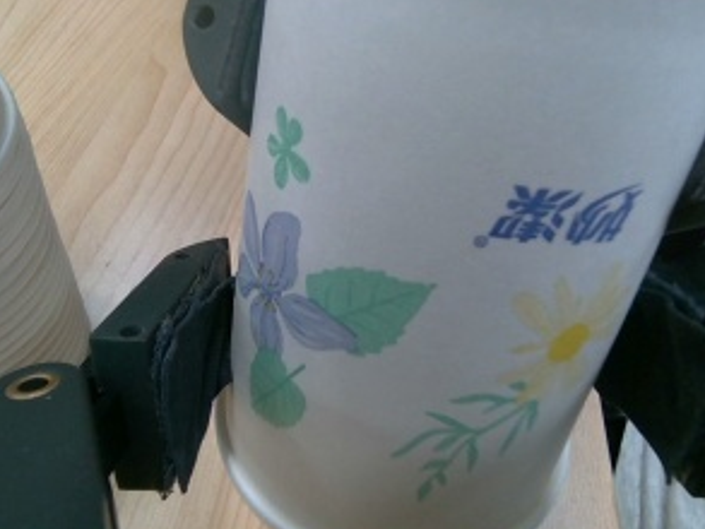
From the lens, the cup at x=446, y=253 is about 59 mm away.
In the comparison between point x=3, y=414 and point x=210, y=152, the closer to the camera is point x=3, y=414.
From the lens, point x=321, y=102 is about 57 mm away.
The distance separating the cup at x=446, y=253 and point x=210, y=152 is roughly 229 mm.
